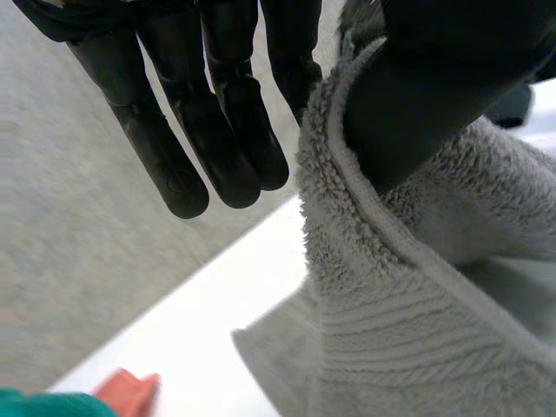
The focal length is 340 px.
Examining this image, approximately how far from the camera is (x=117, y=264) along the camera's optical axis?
2.152 ft

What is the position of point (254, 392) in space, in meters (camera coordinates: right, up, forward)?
(-0.023, -0.173, 0.325)

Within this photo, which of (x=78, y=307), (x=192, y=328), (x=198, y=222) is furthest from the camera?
(x=198, y=222)

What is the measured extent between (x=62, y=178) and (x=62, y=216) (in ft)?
0.226

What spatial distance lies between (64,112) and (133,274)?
32.7 cm

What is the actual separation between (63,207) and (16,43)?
289 mm

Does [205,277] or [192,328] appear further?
[205,277]

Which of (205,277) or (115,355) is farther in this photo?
(205,277)

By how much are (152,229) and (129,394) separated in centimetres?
35.6

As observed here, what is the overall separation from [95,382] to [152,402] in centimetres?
18.6

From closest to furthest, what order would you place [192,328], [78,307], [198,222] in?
[192,328]
[78,307]
[198,222]

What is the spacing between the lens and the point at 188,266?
73.0 centimetres

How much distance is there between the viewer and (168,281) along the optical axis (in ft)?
2.319

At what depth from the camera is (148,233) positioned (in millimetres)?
688

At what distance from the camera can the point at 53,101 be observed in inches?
23.83

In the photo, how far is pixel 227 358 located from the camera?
0.393 meters

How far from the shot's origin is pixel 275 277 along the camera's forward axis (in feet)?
1.688

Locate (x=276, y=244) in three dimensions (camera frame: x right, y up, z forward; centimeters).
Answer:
(-0.4, -6.1, 63.4)

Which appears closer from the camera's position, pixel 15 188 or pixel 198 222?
pixel 15 188

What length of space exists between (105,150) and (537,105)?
776 mm

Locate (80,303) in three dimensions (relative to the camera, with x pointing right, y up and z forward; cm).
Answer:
(-36.4, -16.9, 62.1)

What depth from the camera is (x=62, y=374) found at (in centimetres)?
60.3

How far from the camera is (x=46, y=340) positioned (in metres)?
0.592
